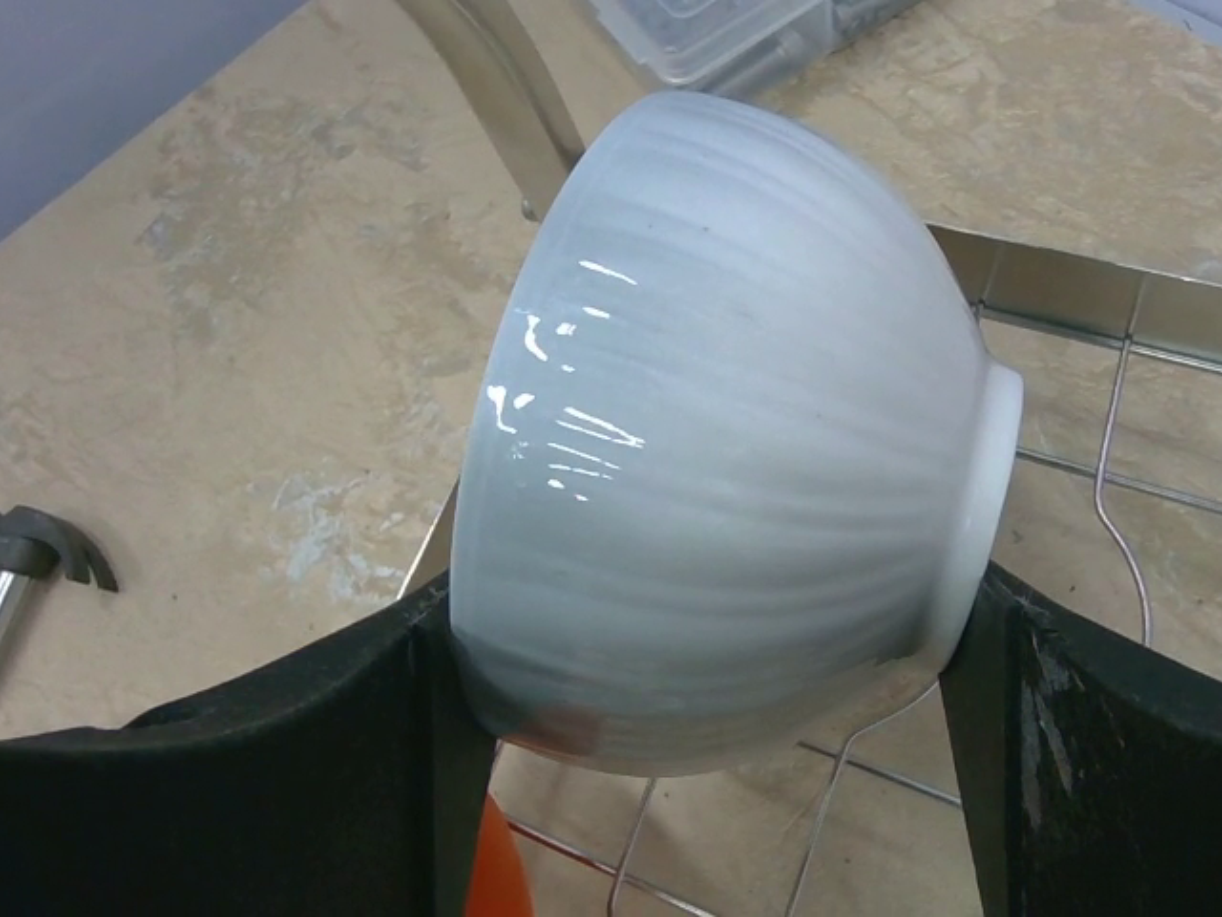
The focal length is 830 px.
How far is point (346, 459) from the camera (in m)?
0.285
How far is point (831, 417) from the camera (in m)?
0.098
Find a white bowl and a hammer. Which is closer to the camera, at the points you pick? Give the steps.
White bowl: at (743, 449), depth: about 9.4 cm
Hammer: at (29, 543), depth: about 27.6 cm
Compare the depths: 9.4 < 27.6
Closer to the camera: white bowl
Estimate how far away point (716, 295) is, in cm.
9.6
